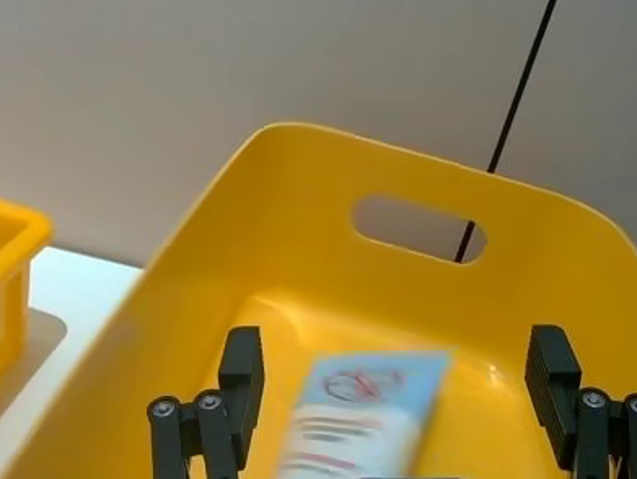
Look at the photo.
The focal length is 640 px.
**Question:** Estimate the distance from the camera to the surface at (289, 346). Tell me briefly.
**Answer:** The depth is 37.9 centimetres.

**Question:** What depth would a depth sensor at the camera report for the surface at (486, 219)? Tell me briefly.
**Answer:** Estimated at 35.9 centimetres.

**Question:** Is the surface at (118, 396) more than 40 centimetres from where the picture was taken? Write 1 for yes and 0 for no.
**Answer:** 0

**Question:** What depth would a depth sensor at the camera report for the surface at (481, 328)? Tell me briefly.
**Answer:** Looks like 38.7 centimetres.

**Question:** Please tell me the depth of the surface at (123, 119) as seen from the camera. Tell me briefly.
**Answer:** Roughly 37.7 centimetres from the viewpoint.

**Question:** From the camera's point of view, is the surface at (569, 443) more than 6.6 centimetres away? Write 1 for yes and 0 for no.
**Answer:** 1

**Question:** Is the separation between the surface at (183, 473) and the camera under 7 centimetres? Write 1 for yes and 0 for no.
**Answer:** 0

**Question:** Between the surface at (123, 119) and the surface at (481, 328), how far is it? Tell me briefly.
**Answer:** It comes to 24.6 centimetres.

